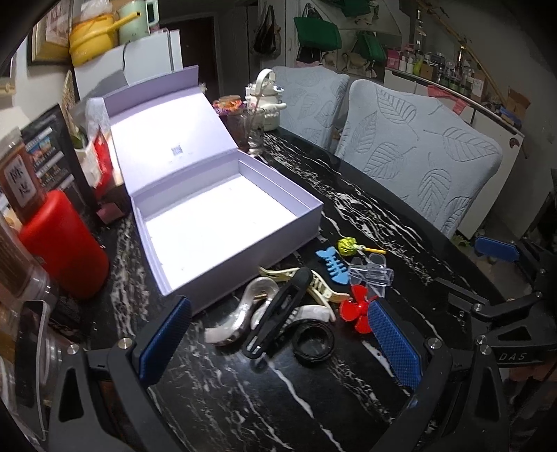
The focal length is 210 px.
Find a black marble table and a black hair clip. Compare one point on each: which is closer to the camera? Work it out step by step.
Black marble table: at (265, 400), depth ≈ 16.4 cm
Black hair clip: at (279, 309), depth ≈ 18.9 cm
Compare the depths: 16.4 < 18.9
Closer: black marble table
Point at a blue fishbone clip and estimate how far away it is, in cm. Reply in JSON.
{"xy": [332, 264], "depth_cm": 26.6}
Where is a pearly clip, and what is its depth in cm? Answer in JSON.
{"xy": [240, 320], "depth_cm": 19.1}
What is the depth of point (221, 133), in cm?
37.8
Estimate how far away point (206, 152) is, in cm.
35.8
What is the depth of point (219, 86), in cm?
298.3
